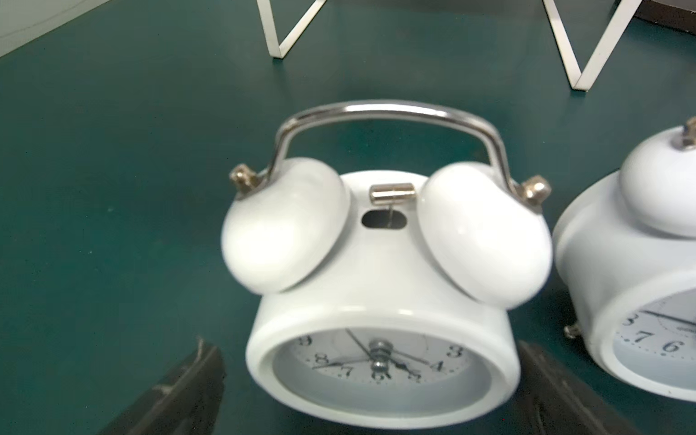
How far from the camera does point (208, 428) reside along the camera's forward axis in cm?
10.0

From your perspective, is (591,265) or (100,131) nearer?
(591,265)

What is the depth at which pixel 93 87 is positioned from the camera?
301mm

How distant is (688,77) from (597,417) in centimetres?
37.5

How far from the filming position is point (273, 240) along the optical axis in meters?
0.080

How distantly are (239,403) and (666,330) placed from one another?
17.2cm

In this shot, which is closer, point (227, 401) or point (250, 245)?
point (250, 245)

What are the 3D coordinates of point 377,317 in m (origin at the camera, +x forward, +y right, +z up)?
(0.076, 0.007, -0.022)

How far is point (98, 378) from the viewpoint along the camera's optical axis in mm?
154

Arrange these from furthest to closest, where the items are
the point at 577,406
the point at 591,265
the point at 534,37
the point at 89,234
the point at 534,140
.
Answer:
1. the point at 534,37
2. the point at 534,140
3. the point at 89,234
4. the point at 591,265
5. the point at 577,406

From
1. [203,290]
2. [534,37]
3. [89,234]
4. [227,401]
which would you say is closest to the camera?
[227,401]

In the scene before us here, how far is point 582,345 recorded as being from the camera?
0.485 ft

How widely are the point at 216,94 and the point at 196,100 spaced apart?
18 mm

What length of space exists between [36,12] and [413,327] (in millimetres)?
575

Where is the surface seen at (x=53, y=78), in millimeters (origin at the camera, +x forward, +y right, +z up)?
(315, -299, 133)

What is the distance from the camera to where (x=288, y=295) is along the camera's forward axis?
85 millimetres

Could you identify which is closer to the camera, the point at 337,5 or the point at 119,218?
the point at 119,218

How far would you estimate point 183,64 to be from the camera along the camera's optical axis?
322mm

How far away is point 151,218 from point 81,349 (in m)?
0.074

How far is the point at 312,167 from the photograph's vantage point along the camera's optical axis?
0.091 metres

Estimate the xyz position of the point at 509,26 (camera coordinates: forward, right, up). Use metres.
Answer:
(0.341, 0.194, 0.214)

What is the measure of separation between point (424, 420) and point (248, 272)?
0.079 meters

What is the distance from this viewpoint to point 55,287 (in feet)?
0.597
